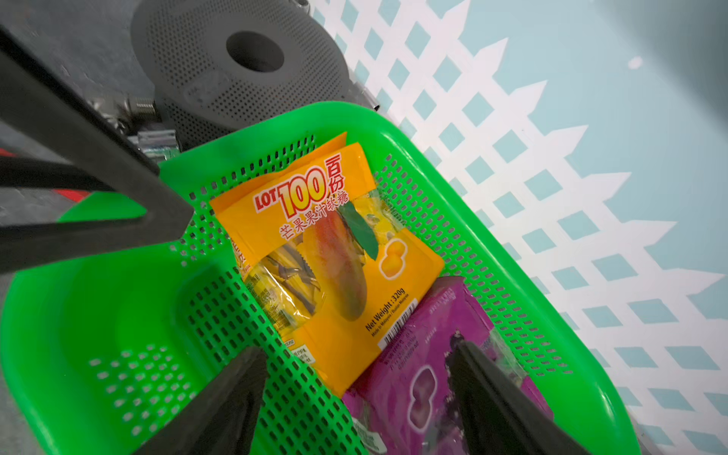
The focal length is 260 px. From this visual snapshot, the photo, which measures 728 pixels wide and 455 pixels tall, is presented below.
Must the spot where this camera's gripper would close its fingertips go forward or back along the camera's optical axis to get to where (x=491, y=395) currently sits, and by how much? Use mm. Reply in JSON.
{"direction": "back", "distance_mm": 29}

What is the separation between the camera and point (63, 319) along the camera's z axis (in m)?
0.124

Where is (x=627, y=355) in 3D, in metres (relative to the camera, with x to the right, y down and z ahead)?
(0.361, 0.168, 0.341)

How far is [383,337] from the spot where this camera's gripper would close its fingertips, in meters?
0.103

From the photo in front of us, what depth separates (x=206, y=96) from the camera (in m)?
0.219

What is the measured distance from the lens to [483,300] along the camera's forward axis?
24.1 cm

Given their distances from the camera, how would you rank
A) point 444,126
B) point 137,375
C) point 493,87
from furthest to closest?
1. point 444,126
2. point 493,87
3. point 137,375

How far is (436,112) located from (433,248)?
219mm

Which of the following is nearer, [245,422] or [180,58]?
[245,422]

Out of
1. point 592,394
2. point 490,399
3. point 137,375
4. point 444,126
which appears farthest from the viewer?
point 444,126

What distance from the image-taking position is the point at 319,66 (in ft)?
0.938

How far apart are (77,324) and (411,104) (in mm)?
415

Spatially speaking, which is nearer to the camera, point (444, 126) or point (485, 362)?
point (485, 362)

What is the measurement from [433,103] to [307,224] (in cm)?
27.6

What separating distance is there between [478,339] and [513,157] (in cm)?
22.5

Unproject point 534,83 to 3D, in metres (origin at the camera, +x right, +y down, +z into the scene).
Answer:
(0.196, -0.143, 0.283)

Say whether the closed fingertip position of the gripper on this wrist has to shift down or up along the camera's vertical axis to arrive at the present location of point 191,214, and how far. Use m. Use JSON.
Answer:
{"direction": "up", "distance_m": 0.053}

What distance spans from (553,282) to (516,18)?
12.57 inches

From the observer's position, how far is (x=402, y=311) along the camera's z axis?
0.203 m

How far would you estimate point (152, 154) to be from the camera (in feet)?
0.754

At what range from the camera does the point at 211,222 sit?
0.192 metres

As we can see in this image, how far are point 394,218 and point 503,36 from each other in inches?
9.07

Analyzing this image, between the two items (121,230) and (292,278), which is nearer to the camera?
(121,230)

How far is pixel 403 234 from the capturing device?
23.8 centimetres

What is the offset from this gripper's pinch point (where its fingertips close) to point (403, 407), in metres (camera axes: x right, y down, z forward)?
(0.031, 0.072, 0.084)

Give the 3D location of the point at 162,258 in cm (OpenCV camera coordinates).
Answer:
(-13.5, 2.4, 17.6)

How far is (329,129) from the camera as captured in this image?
0.755 feet
